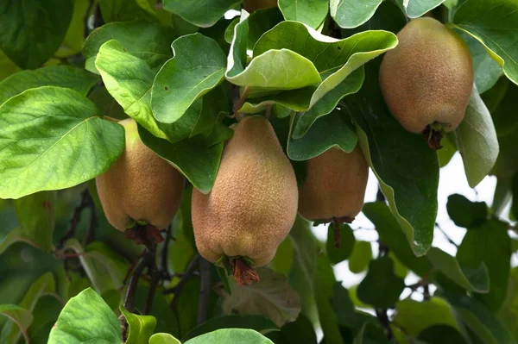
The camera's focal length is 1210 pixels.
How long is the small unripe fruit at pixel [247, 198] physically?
7.2 cm or so.
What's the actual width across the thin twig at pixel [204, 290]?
The thin twig at pixel [204, 290]: about 0.6 cm.
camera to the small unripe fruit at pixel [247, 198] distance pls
I'd say 51.7 cm.
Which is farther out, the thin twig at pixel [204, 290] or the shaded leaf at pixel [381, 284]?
That's the shaded leaf.
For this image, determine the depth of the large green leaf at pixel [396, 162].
I'd estimate 58.3 cm.
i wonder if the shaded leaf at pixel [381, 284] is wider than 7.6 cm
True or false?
false
